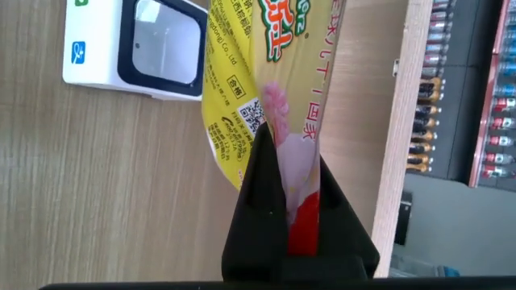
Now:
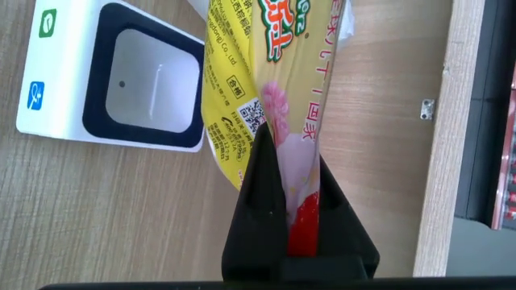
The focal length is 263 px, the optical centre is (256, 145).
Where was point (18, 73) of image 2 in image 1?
[60, 36]
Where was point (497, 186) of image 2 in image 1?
[475, 148]
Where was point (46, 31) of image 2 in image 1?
[81, 1]
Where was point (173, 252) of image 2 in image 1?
[184, 192]
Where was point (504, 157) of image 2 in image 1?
[482, 122]
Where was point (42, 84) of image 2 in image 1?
[83, 43]
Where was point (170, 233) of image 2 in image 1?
[180, 176]
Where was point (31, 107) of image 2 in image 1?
[75, 62]
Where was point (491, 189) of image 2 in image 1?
[470, 151]
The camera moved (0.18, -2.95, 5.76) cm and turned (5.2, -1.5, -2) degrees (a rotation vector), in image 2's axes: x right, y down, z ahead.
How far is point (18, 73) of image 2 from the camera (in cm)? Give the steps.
Match in image 1: (60, 36)
Lens distortion: small
Without the rotation = (60, 36) rotated by (-5.2, 1.5, 2) degrees = (80, 58)
Shift in x = 80 − 18 = 62 px
Pixels from centre = 80 − 256 = -176 px
Depth = (focal length × move right − pixels from centre × move ahead) ÷ shift = (263 × 0.18 − (-176) × 5.76) ÷ 62 = (47.34 − (-1013.76)) ÷ 62 = 1061.1 ÷ 62 = 17.1 cm
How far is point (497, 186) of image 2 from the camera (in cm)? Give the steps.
Match in image 1: (475, 148)
Lens distortion: small
Without the rotation = (475, 148) rotated by (-5.2, 1.5, 2) degrees = (488, 180)
Shift in x = 488 − 497 = -9 px, too small to triangulate
Estimated depth ≈ 148.4 cm
